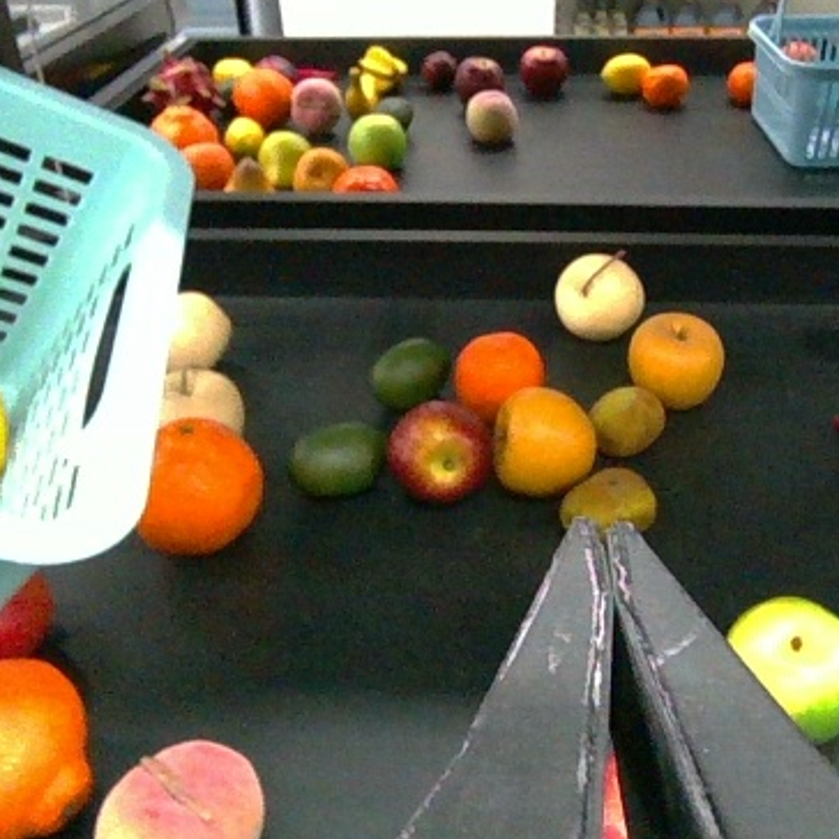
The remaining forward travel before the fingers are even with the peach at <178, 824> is 19.0cm.
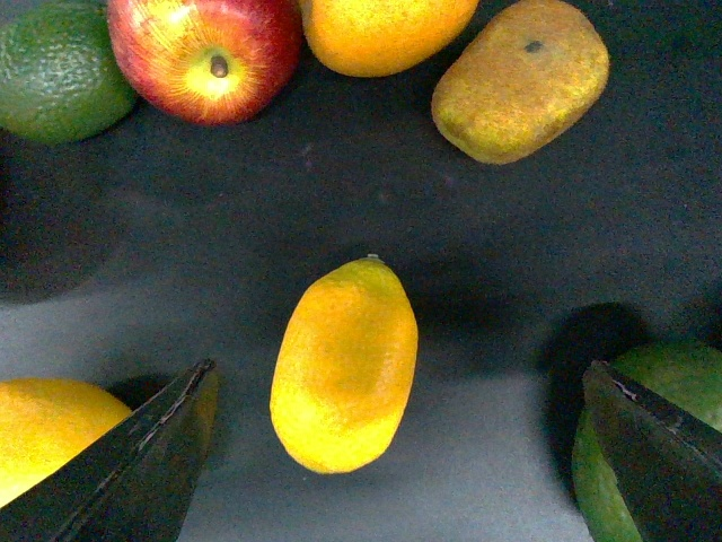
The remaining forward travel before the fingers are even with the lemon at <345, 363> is 4.4cm.
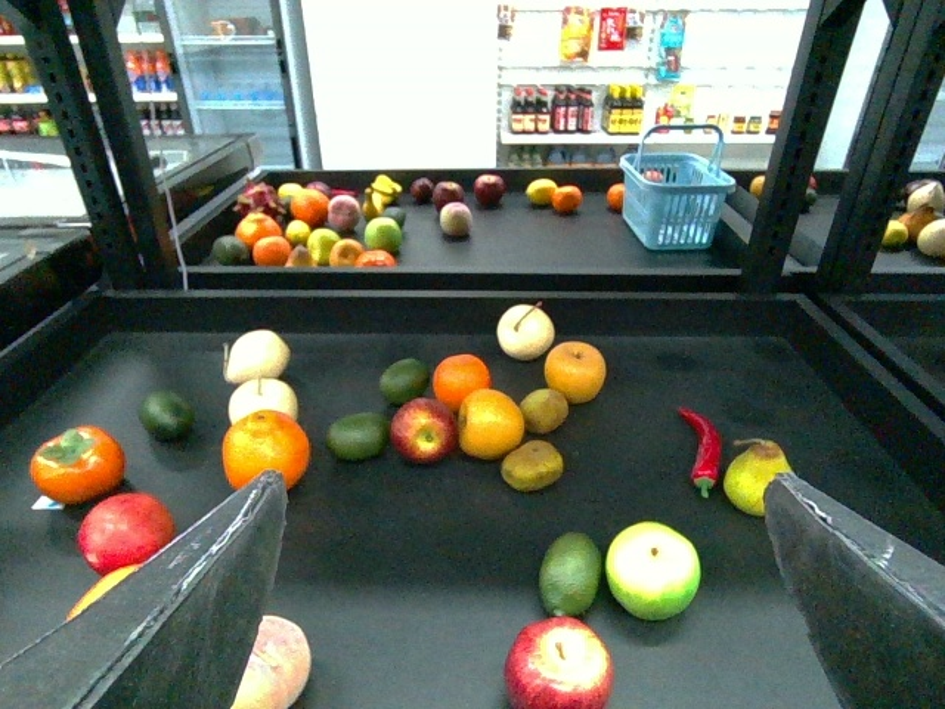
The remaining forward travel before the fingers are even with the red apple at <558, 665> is 18.8cm.
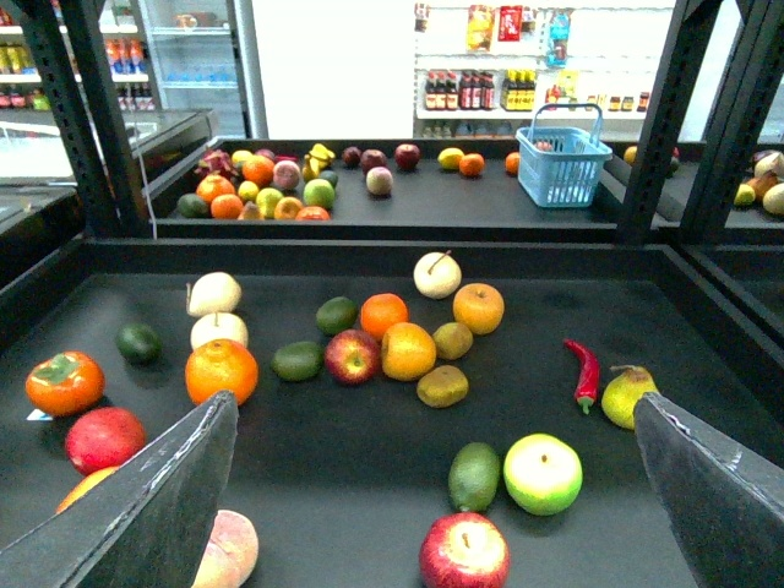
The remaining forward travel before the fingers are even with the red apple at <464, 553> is 18.7cm.
